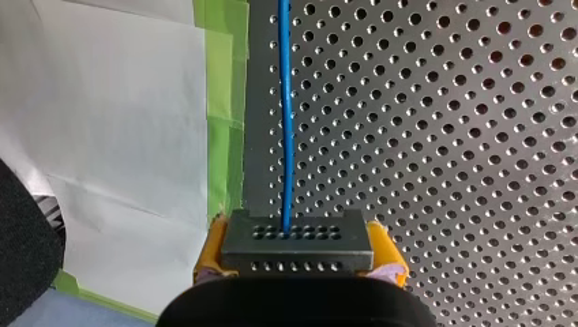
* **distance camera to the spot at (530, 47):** 28.6 cm
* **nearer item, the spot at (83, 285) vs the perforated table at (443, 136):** The perforated table at (443, 136)
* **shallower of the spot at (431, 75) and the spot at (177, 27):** The spot at (431, 75)
